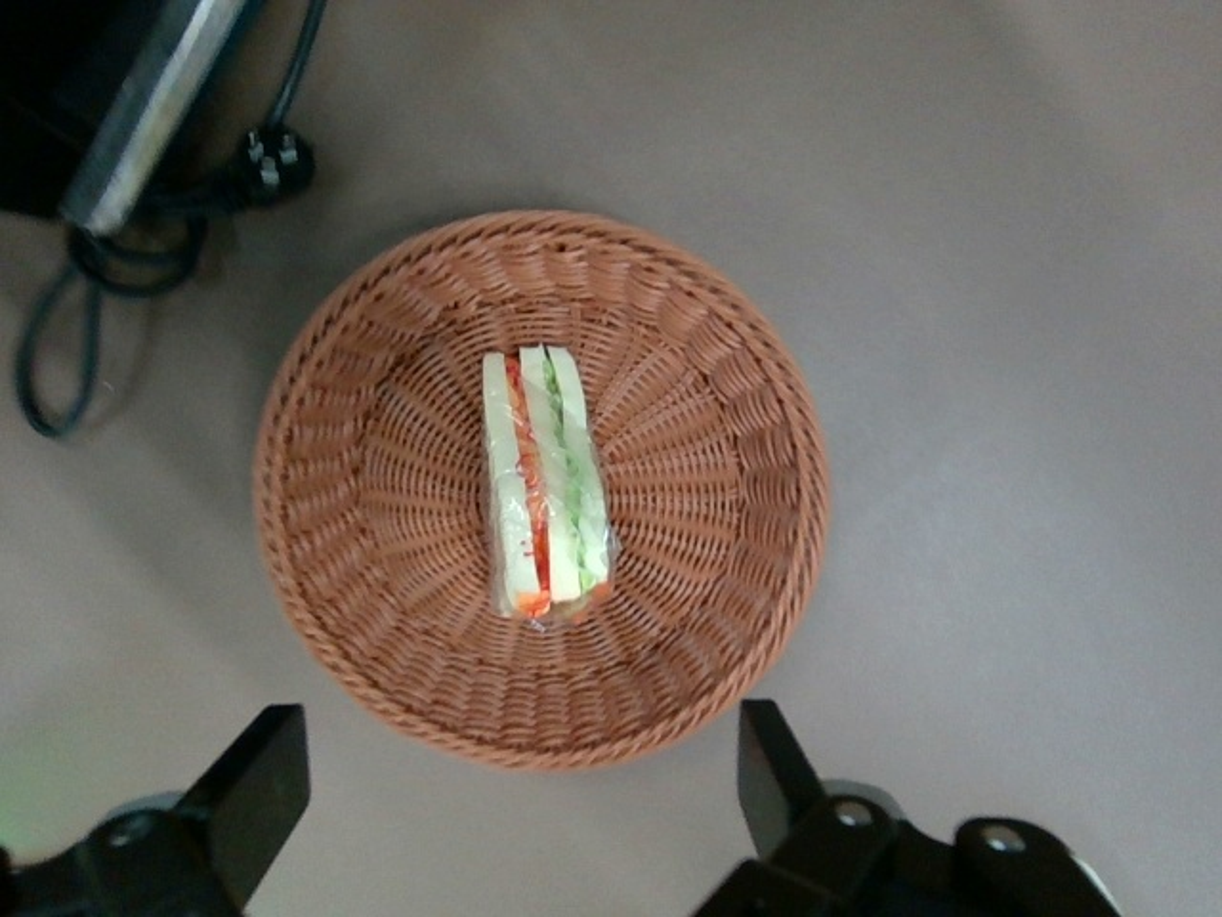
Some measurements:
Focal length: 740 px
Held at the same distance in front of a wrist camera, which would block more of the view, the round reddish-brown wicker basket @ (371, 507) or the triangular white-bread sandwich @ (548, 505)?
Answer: the round reddish-brown wicker basket
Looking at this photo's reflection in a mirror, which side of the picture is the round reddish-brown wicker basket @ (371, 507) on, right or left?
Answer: right
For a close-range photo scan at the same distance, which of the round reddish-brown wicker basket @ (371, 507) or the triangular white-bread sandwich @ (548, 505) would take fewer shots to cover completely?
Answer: the triangular white-bread sandwich
